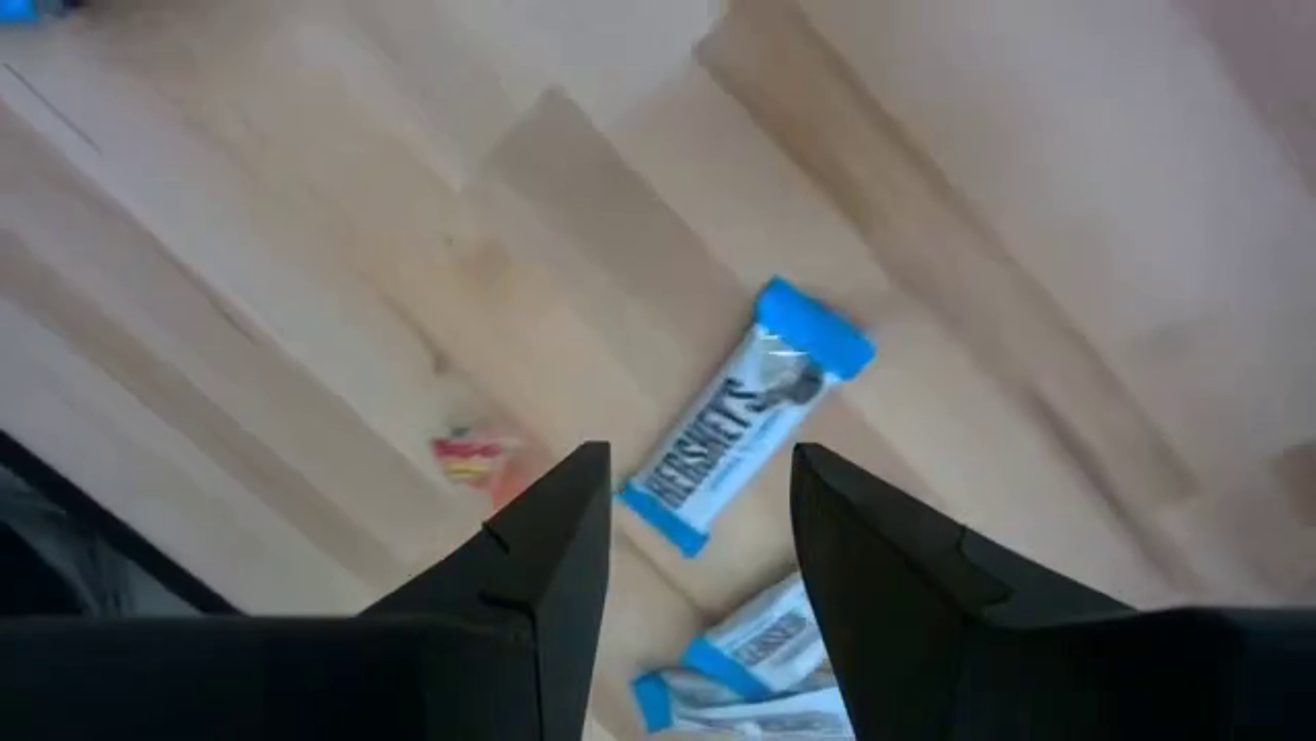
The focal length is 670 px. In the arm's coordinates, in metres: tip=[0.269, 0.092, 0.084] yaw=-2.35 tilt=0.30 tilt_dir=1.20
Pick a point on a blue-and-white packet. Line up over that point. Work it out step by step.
Blue-and-white packet: pixel (807, 350)
Going straight down, the gripper lands at: (778, 296)
Error right in the image ≈ 0.009 m
Error up in the image ≈ -0.015 m
Image right, in the arm's axes = (cos(yaw), sin(yaw)) = (cos(-2.35), sin(-2.35)) = (-0.703, -0.711)
Image up, in the arm's axes = (-sin(yaw), cos(yaw)) = (0.711, -0.703)
Move = error right * image right + error up * image up = 0.009 * (-0.703, -0.711) + (-0.015) * (0.711, -0.703) = (-0.017, 0.004) m
Target = tip + move = (0.269, 0.092) + (-0.017, 0.004) = (0.252, 0.096) m
Length of the move = sqrt((-0.017)^2 + 0.004^2) = 0.017 m
Lined up before moving (within 0.02 m)? 0.017 < 0.02, so yes
